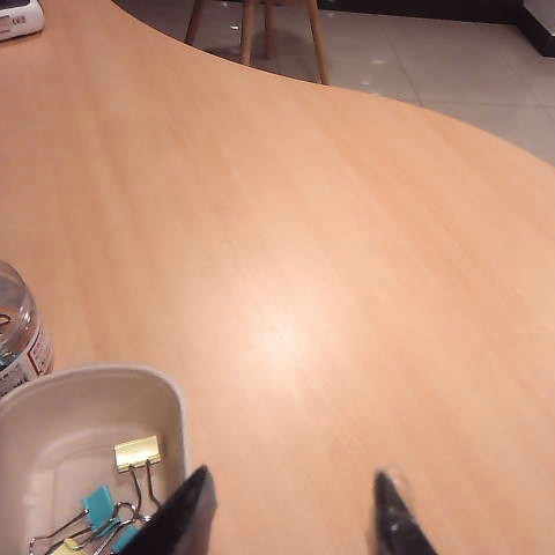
> If someone accidentally deleted half the image and the yellow clip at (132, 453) vanished, which half went, left or right?
left
> Which object has less sideways clearance from the picture's left border, the jar or the yellow clip?
the jar
> Which side edge of the image, right or left, would the jar reach first if pushed sideways along the shortest route out?
left
